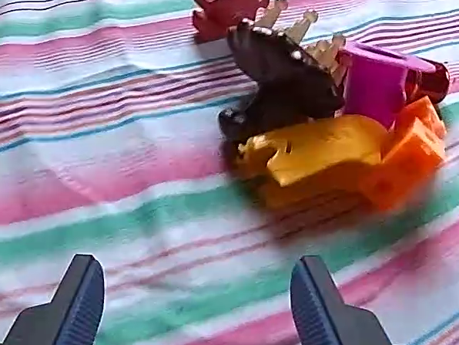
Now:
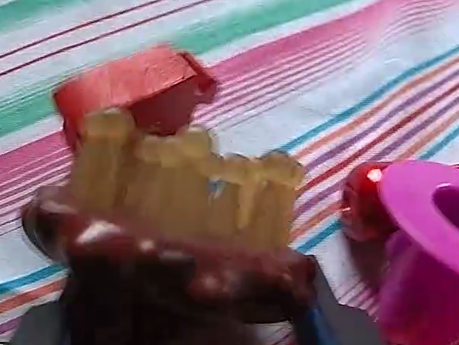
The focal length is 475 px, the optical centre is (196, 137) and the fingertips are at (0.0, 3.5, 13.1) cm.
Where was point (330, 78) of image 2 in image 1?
[337, 15]
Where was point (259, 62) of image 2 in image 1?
[294, 3]
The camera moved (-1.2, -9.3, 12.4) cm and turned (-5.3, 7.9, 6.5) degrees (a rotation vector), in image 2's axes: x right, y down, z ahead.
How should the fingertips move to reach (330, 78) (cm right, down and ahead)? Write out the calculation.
In image 1: (337, 15)
Lens distortion: too large to triangulate
Estimated depth: about 17.3 cm
Right of the camera: about 5.1 cm
Down from the camera: about -2.2 cm
From the fingertips = (right, down, depth) - fingertips = (5.1, -2.2, 17.3) - (0.0, 3.5, 13.1) = (5.1, -5.7, 4.2) cm
Between the fingers? no
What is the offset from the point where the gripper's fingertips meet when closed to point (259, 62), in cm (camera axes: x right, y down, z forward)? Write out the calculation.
In image 1: (294, 3)
Lens distortion: too large to triangulate
Estimated depth: about 17.1 cm
Right of the camera = (x - centre x) * depth / focal length = (259 - 196) * 17.1 / 475 = 2.3 cm
Down from the camera = (y - centre y) * depth / focal length = (62 - 137) * 17.1 / 475 = -2.7 cm
From the fingertips = (right, down, depth) - fingertips = (2.3, -2.7, 17.1) - (0.0, 3.5, 13.1) = (2.3, -6.2, 4.0) cm
Between the fingers? no
